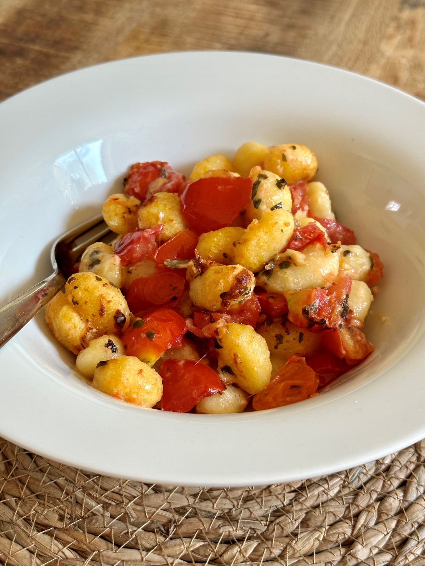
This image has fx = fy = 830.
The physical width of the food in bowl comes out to 14.6cm.
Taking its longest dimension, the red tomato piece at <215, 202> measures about 3.5cm.
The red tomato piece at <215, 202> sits 37.8cm from the camera.
